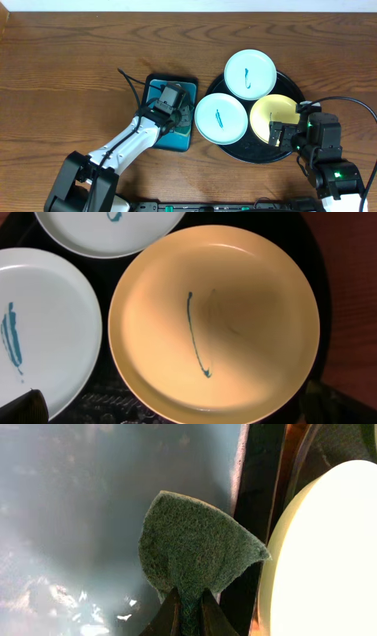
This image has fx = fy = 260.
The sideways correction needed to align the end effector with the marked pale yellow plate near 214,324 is 43 millimetres to the right.
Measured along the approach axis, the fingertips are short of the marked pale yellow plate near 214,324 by 146 millimetres.
